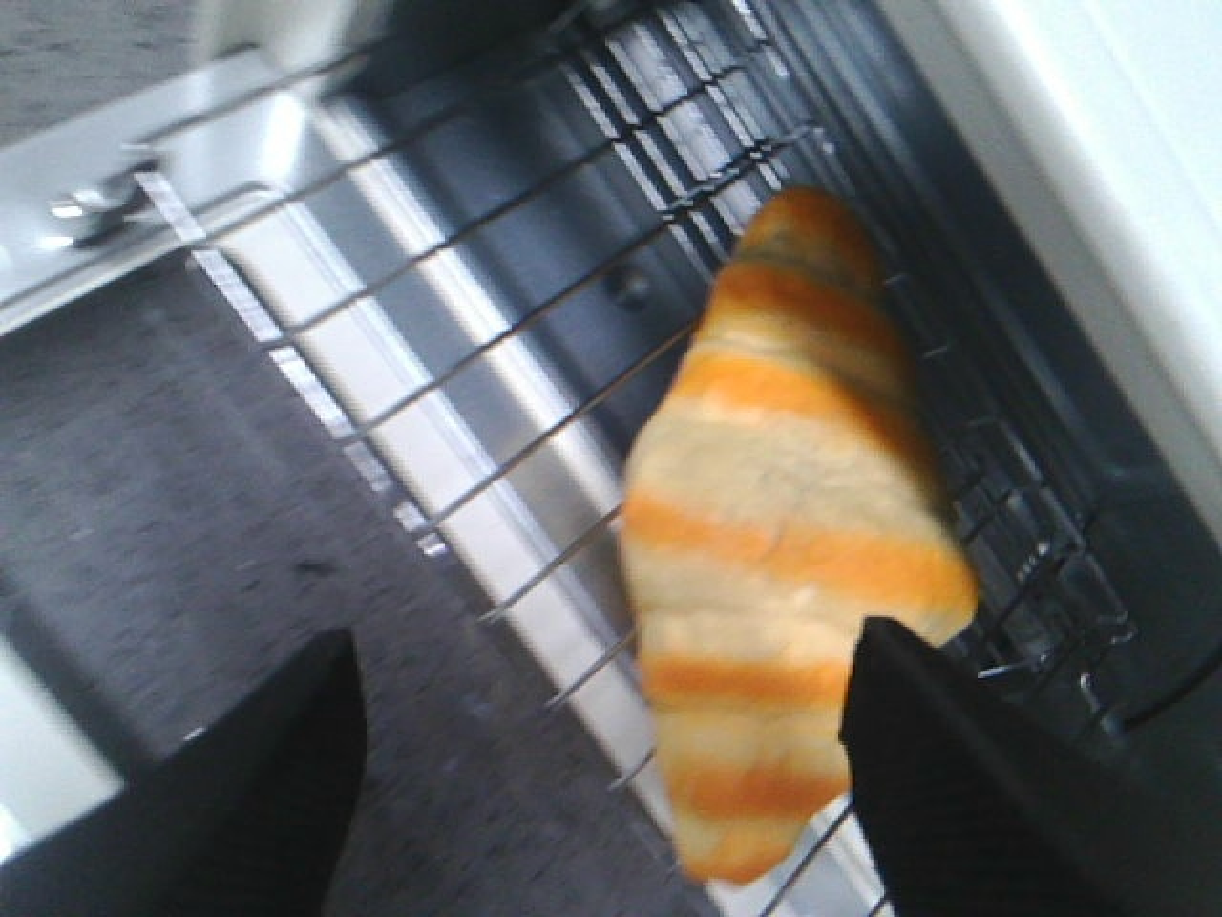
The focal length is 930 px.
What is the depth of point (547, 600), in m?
0.246
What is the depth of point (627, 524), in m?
0.196
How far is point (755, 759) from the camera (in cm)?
18.6
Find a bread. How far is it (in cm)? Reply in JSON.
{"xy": [787, 520], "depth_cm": 18.5}
